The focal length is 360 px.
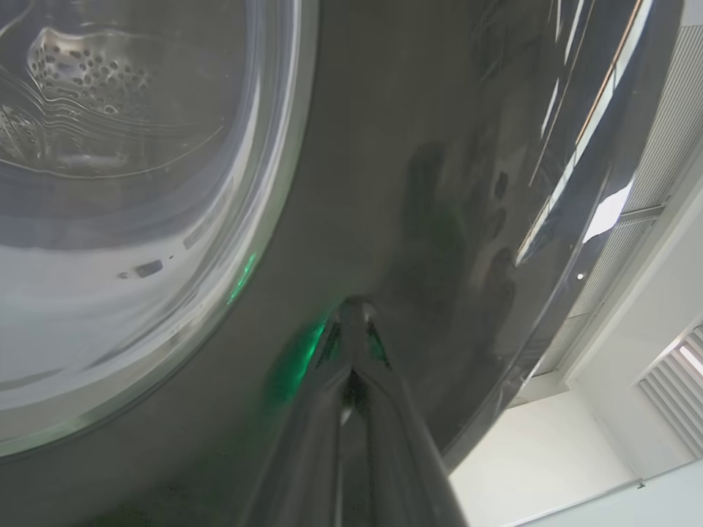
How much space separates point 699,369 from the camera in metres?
1.95

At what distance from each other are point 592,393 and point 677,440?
0.60m

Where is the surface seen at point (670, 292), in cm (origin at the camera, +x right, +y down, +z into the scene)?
(190.8, 17.1, 203.0)

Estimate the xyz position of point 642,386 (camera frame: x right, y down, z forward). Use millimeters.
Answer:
(1955, 822, 2255)

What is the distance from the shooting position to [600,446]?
7.817ft

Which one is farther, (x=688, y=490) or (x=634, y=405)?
(x=634, y=405)

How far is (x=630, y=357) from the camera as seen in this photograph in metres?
2.31

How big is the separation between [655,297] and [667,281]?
126mm

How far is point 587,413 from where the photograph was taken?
2579mm

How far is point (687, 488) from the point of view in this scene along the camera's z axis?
3.708ft

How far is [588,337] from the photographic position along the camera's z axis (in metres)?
2.56

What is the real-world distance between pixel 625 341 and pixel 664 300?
16.03 inches

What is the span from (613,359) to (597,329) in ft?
0.75

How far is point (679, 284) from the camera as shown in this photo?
1971mm

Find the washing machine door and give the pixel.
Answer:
(411, 110)

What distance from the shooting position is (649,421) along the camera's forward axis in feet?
7.25

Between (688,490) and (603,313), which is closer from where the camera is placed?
(688,490)
